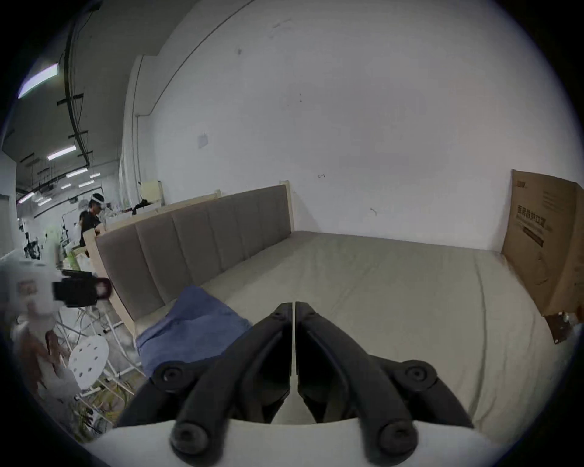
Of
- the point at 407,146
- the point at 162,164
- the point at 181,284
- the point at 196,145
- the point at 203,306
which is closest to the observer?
the point at 203,306

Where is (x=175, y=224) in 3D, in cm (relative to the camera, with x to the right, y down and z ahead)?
(-47.4, -3.6, 59.8)

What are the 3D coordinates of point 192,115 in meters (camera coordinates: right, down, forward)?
(-1.273, -1.524, 1.640)

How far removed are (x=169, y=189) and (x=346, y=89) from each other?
131.19 inches

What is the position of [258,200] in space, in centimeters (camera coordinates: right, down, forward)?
(-19.6, -19.3, 98.8)

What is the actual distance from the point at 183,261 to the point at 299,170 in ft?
3.03

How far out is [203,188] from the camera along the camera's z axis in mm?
1932

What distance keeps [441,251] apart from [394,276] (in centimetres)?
40.9

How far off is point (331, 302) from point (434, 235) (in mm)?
781

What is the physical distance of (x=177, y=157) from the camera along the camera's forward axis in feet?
7.10

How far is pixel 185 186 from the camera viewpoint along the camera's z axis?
223.6cm

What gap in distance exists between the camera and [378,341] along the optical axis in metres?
0.35

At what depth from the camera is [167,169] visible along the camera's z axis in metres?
2.55

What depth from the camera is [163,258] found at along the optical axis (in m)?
0.56

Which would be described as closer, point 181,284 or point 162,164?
point 181,284

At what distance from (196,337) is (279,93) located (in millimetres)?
1496

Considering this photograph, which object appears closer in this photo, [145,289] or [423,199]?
[145,289]

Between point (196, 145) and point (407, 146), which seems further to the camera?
point (196, 145)

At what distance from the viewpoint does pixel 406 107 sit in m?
0.64

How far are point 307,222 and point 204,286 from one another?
0.83 meters

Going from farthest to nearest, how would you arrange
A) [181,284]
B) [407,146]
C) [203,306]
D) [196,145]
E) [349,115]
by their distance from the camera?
[196,145]
[349,115]
[407,146]
[181,284]
[203,306]

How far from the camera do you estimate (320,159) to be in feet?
3.45

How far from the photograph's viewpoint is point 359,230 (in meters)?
1.06
